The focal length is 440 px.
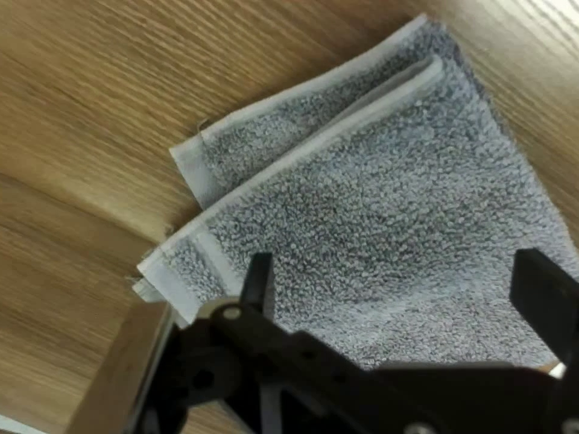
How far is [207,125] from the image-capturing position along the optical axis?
0.672 feet

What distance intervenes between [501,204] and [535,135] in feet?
0.112

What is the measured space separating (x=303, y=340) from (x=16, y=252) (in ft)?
0.676

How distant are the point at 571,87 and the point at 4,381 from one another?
346mm

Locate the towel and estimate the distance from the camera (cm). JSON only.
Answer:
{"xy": [370, 198], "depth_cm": 20.3}

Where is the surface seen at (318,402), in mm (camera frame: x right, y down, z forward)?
(5, 34, 81)

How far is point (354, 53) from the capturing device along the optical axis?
18.5 centimetres

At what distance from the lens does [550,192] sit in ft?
0.661

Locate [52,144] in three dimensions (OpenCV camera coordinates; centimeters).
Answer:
(-11.0, -3.4, 21.7)

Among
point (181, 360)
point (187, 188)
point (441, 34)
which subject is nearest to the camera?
point (181, 360)

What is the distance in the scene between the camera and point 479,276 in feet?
0.703

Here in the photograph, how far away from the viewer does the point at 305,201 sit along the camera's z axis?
20.7 cm

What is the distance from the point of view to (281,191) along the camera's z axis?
0.206m

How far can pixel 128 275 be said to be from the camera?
0.243m

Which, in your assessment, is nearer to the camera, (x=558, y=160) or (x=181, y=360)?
(x=181, y=360)

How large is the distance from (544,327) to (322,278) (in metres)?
0.111

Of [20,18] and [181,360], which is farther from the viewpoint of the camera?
[20,18]

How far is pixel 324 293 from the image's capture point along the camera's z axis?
22.6 centimetres
